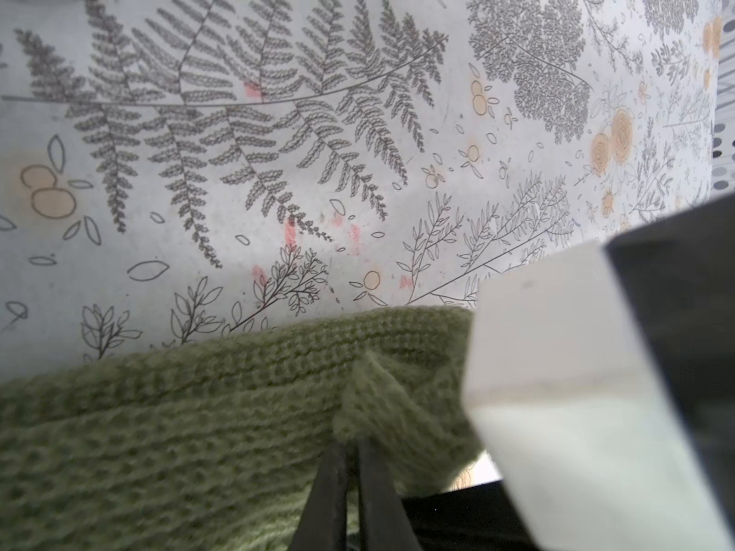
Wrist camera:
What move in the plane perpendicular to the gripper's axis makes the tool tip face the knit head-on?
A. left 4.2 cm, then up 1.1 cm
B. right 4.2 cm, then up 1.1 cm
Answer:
A.
